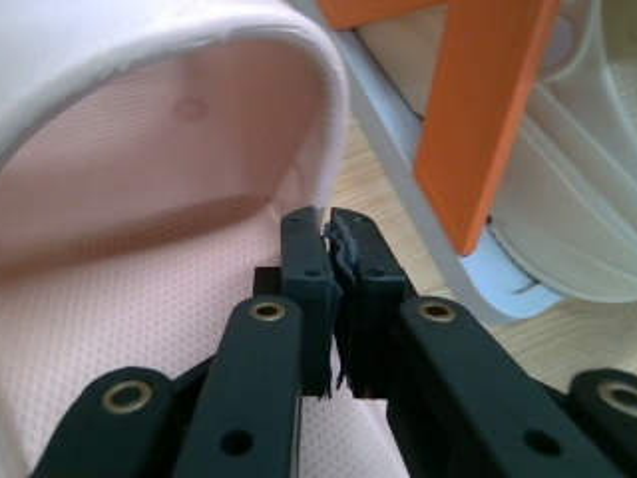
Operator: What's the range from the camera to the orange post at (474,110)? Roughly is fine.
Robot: around 14 cm
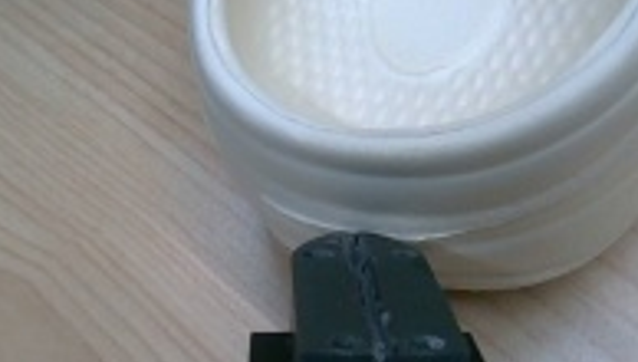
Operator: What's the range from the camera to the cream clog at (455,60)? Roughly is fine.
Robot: around 11 cm
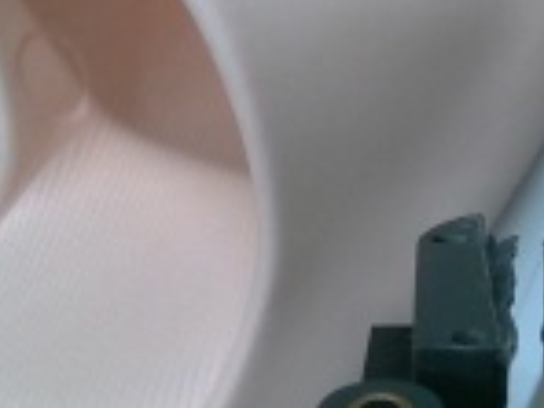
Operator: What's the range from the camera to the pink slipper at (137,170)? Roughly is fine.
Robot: around 20 cm
